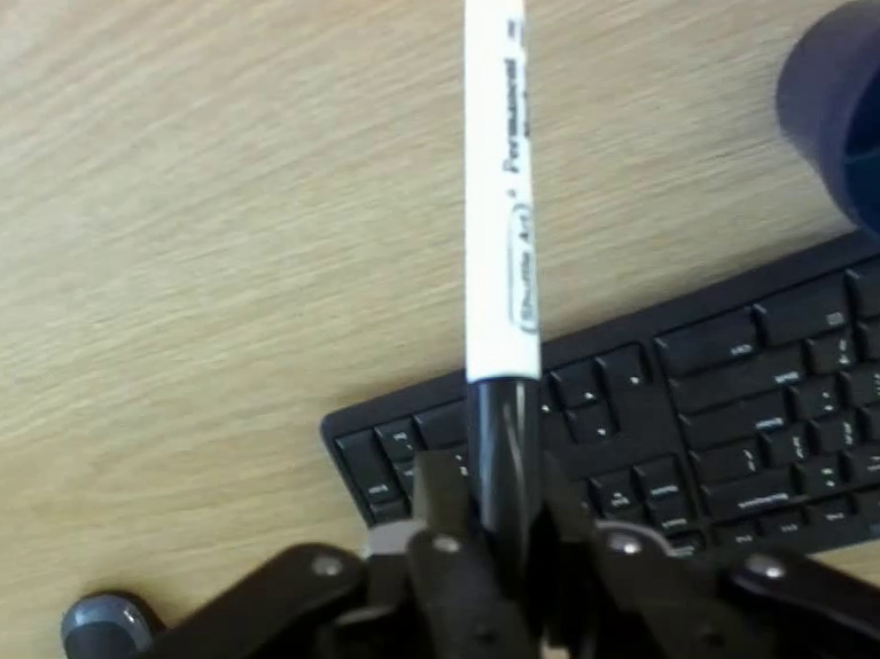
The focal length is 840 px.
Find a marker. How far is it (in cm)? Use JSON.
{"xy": [495, 62], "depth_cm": 14.6}
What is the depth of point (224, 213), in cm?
37.2
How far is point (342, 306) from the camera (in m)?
0.388
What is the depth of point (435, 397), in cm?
38.5
